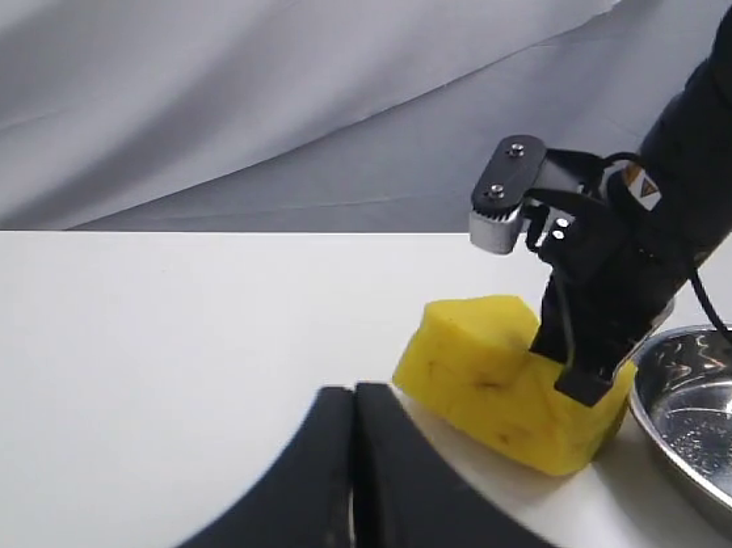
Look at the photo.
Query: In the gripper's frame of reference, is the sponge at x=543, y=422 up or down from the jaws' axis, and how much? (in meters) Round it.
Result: You'd move 0.13 m down.
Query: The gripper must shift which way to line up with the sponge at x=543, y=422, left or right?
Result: Right, no doubt.
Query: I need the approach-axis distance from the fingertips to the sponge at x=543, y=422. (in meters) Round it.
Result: 0.21 m along the approach axis.
